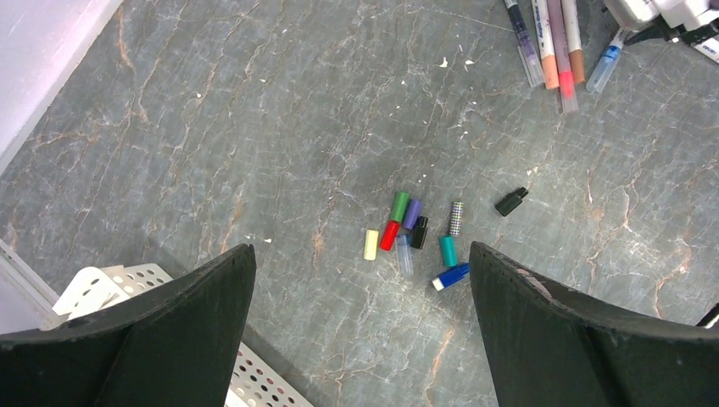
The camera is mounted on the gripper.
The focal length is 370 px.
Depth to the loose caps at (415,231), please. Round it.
0.37 metres
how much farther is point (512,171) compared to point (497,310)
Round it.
0.25 metres
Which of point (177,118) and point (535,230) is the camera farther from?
point (177,118)
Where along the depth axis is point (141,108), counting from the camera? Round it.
0.43 metres
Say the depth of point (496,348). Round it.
0.12 metres
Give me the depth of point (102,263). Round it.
0.44 metres
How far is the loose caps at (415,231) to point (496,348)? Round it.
0.26 metres
